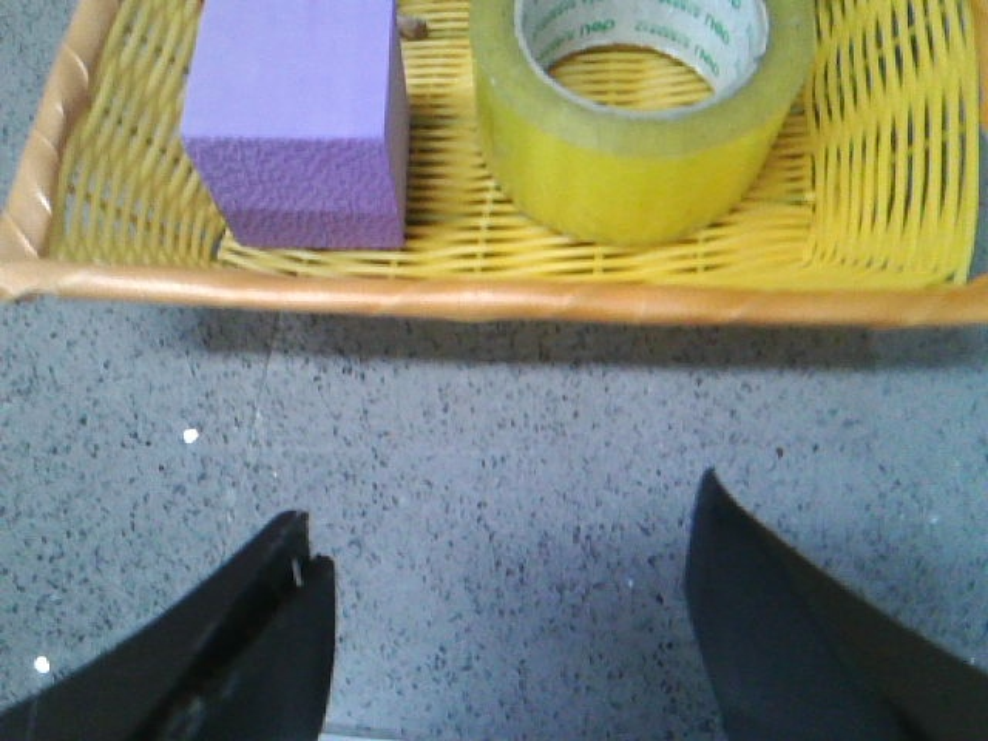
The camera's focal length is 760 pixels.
In the camera's view, would moving the gripper a little to the left bring it sideways nearer to the purple sponge block near (297,99)? Answer: yes
If this photo were printed and then turned round through a full circle, which side would the purple sponge block near (297,99) be on, right or left? Answer: left
